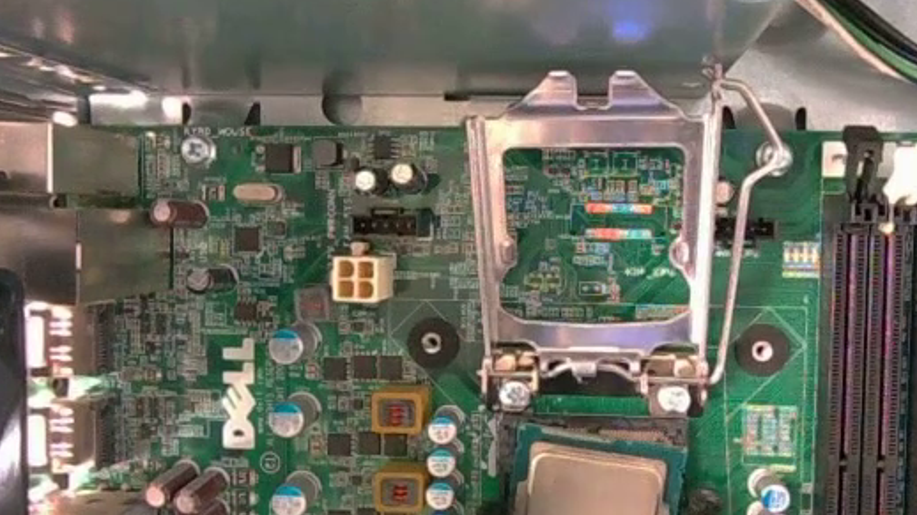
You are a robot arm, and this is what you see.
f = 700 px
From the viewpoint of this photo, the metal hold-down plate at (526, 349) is 157 millimetres away.
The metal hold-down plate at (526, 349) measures 47 millimetres across.
